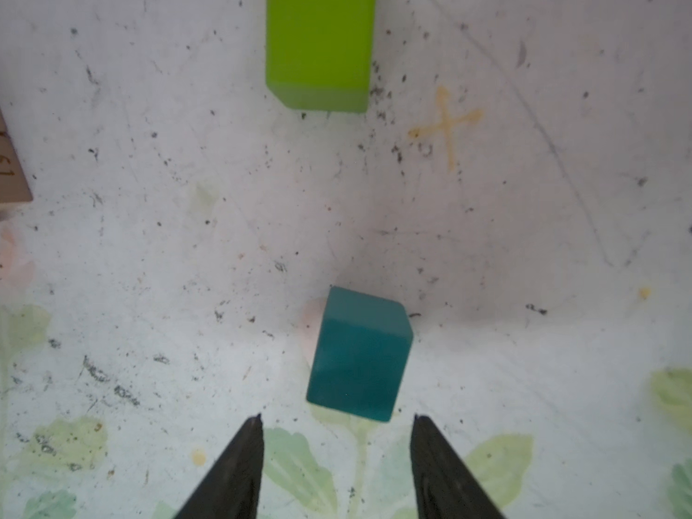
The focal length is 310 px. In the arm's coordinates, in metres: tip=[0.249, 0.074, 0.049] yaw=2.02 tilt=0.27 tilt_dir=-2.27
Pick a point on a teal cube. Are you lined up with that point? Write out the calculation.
Teal cube: pixel (359, 351)
Where the gripper would land: (337, 407)
Offset right in the image ≈ 0.007 m
Offset up in the image ≈ 0.019 m
Image right, in the arm's axes = (cos(yaw), sin(yaw)) = (cos(2.02), sin(2.02)) = (-0.434, 0.901)
Image up, in the arm's axes = (-sin(yaw), cos(yaw)) = (-0.901, -0.434)
Move = offset right * image right + offset up * image up = 0.007 * (-0.434, 0.901) + 0.019 * (-0.901, -0.434) = (-0.020, -0.002) m
Target = tip + move = (0.249, 0.074) + (-0.020, -0.002) = (0.229, 0.072) m
Length of the move = sqrt((-0.020)^2 + (-0.002)^2) = 0.02010 m
Lined up (within 0.02 m)? 0.02010 >= 0.02, so no
